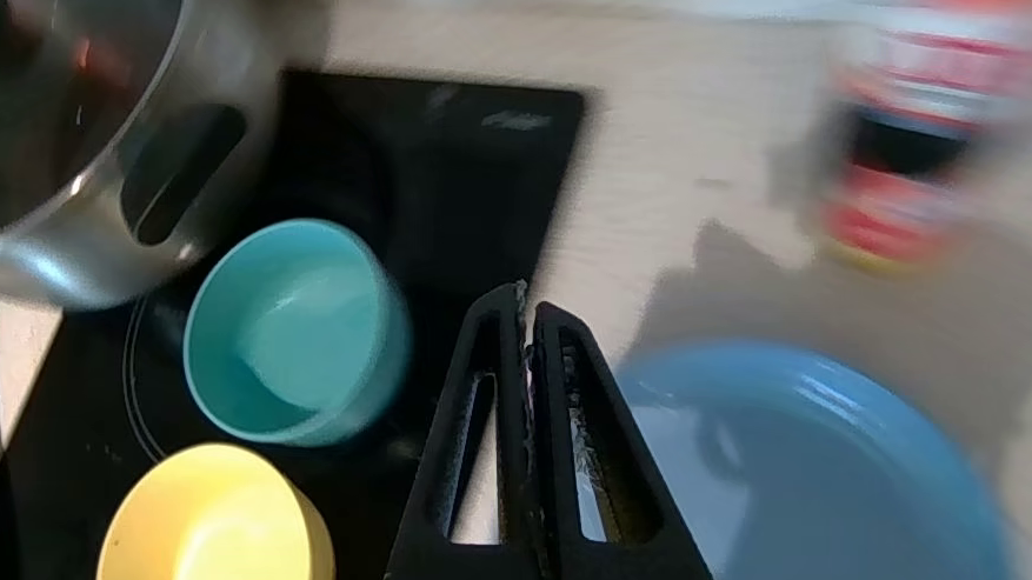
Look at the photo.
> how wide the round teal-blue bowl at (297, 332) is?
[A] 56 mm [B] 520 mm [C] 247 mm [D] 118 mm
D
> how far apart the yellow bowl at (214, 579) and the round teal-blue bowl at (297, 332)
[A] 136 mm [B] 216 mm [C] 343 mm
A
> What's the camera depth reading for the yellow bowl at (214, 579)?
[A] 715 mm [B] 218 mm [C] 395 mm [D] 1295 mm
C
